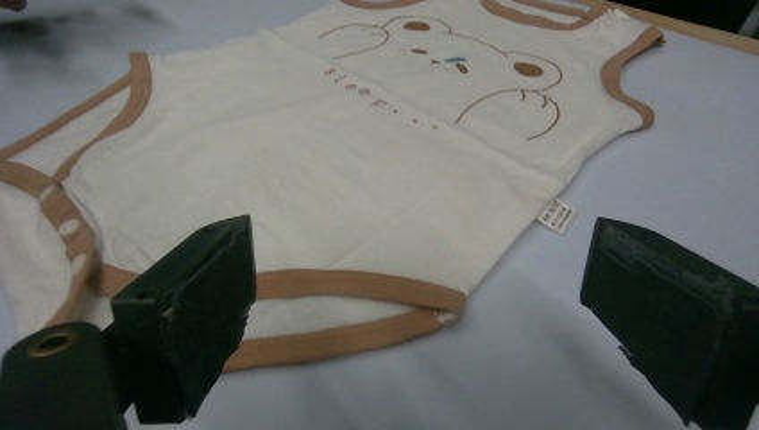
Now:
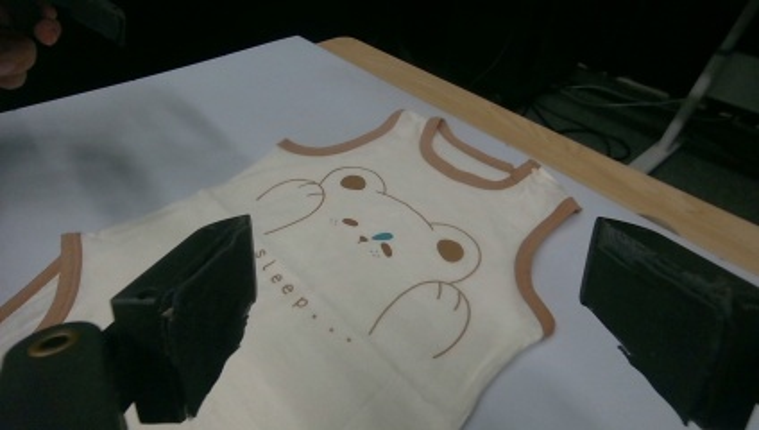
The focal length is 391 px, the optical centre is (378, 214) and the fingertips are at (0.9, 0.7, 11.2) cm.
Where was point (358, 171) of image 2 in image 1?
[420, 18]
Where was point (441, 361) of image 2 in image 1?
[536, 141]
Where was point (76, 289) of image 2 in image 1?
[148, 94]
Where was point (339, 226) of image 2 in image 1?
[408, 54]
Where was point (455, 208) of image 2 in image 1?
[527, 42]
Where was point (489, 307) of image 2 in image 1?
[579, 106]
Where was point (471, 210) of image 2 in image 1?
[545, 43]
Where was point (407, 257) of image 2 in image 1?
[484, 73]
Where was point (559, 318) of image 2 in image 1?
[657, 113]
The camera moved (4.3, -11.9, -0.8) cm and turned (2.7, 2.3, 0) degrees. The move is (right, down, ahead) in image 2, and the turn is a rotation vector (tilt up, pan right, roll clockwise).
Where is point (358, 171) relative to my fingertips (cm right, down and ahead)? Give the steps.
In image 1: (420, 18)
Lens distortion: small
With the camera's turn undone = (420, 18) rotated by (-2.7, -2.3, 0) degrees = (403, 41)
Parallax in y = 41 - 171 = -130 px
Pixels from centre = 41 - 214 = -173 px
Depth = (focal length · move down - pixels from centre · move ahead) / parallax = (391 · (-11.9) - (-173) · (-0.8)) / (-130) = (-4652.9 - 138.4) / (-130) = -4791.3 / (-130) = 36.9 cm
Right of the camera = (x - centre x) · depth / focal length = (358 - 378) · 36.9 / 391 = -1.9 cm
Down from the camera = (y - centre y) · depth / focal length = (171 - 214) · 36.9 / 391 = -4.1 cm
Offset = (right, down, depth) - fingertips = (-1.9, -4.1, 36.9) - (0.9, 0.7, 11.2) = (-2.8, -4.8, 25.7) cm
Between the fingers? no
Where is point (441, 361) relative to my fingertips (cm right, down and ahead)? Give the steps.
In image 1: (536, 141)
Lens distortion: small
With the camera's turn undone = (536, 141) rotated by (-2.7, -2.3, 0) degrees = (517, 161)
Parallax in y = 161 - 361 = -200 px
Pixels from centre = 161 - 214 = -53 px
Depth = (focal length · move down - pixels from centre · move ahead) / parallax = (391 · (-11.9) - (-53) · (-0.8)) / (-200) = (-4652.9 - 42.4) / (-200) = -4695.3 / (-200) = 23.5 cm
Right of the camera = (x - centre x) · depth / focal length = (441 - 378) · 23.5 / 391 = 3.8 cm
Down from the camera = (y - centre y) · depth / focal length = (361 - 214) · 23.5 / 391 = 8.8 cm
Offset = (right, down, depth) - fingertips = (3.8, 8.8, 23.5) - (0.9, 0.7, 11.2) = (2.9, 8.1, 12.3) cm
Between the fingers? no
